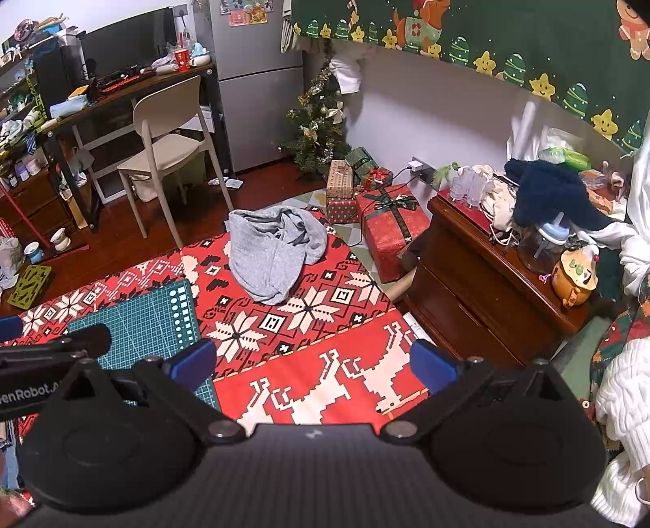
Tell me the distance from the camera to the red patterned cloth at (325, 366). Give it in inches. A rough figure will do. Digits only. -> 17
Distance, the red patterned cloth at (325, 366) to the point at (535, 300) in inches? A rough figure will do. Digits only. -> 19
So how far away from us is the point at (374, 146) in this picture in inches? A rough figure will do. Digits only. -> 56
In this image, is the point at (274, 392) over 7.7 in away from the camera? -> Yes
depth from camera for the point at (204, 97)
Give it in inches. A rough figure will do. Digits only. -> 57
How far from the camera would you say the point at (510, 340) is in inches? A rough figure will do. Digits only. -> 26
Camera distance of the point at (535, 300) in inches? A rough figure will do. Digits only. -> 21
